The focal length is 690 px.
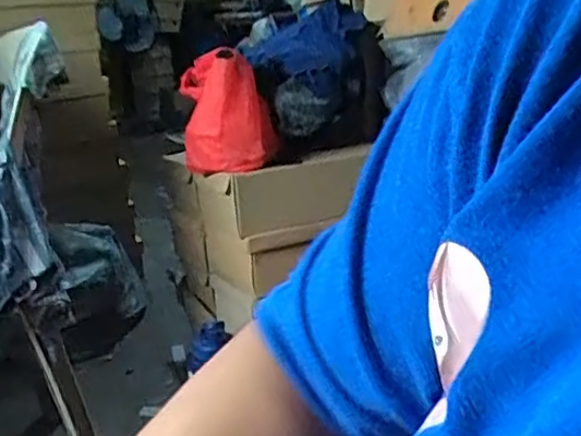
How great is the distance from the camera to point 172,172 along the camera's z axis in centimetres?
124.8

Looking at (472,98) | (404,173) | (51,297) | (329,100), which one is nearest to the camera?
(472,98)

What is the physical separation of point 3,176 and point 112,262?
2.658 feet

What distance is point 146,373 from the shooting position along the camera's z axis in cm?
150.6

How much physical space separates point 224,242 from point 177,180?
0.519 ft

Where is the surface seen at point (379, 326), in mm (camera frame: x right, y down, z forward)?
(33, 41, 260)

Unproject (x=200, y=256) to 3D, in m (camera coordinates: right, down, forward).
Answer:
(-0.170, 0.073, 1.287)

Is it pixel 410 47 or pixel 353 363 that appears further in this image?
pixel 410 47

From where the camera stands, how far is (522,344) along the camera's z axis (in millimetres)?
174

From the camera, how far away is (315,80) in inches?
45.04

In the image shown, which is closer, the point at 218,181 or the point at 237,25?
the point at 218,181

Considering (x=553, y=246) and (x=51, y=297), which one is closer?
(x=553, y=246)

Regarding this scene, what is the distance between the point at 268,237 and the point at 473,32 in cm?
88.0

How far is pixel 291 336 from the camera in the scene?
30.1cm

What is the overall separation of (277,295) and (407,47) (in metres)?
0.96

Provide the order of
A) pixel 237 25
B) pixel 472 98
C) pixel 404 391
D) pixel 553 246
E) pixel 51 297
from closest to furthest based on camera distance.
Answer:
1. pixel 553 246
2. pixel 472 98
3. pixel 404 391
4. pixel 51 297
5. pixel 237 25

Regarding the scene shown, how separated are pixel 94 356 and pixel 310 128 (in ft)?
2.63

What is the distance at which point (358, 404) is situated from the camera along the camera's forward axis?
280mm

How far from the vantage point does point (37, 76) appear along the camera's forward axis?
0.94 meters

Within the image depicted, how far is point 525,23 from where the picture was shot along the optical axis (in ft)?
0.65

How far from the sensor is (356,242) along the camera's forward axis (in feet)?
0.88

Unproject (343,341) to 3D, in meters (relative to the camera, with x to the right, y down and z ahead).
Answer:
(0.021, 0.049, 0.277)

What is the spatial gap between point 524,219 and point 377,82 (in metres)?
1.09
